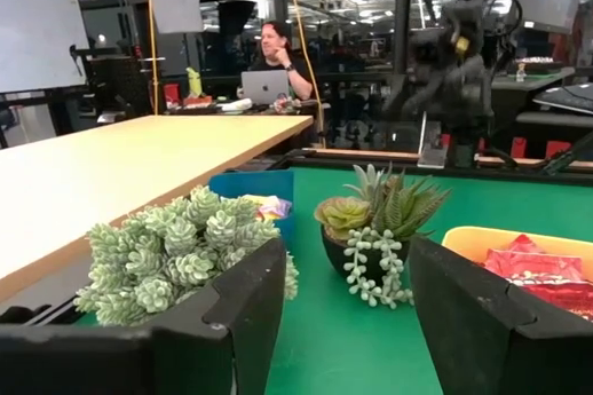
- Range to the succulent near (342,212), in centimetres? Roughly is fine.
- It's 39 centimetres away.
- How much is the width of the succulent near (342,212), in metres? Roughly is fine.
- Looks like 0.05 metres.
